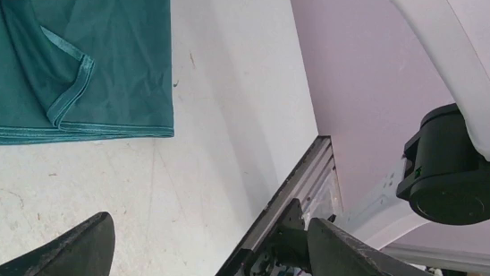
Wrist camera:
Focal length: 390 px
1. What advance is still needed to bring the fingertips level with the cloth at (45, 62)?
19.7 centimetres
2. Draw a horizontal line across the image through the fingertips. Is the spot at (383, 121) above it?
yes
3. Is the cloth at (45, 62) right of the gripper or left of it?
left
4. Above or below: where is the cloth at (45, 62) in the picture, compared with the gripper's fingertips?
above
